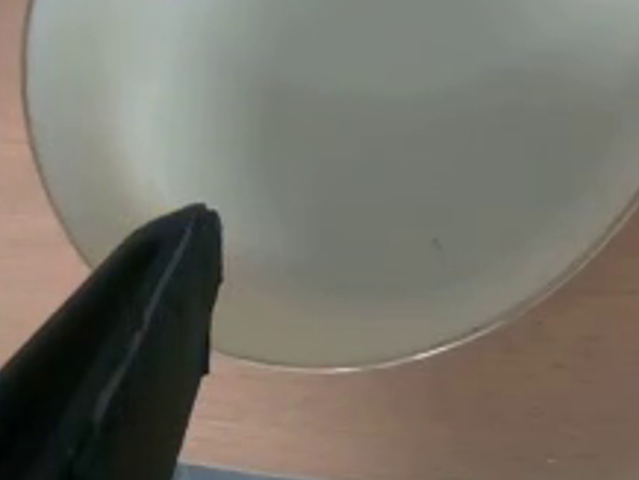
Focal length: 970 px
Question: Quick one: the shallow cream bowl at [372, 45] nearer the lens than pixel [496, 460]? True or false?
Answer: False.

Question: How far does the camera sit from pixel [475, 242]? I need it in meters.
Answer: The camera is 0.191m from pixel [475, 242].

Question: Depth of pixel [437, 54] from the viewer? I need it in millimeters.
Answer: Pixel [437, 54] sits about 201mm away.

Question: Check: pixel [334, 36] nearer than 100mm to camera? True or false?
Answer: False.

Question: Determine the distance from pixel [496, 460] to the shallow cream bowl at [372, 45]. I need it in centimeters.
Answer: Close to 9.2cm.

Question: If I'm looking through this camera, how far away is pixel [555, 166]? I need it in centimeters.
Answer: That's 18.5cm.

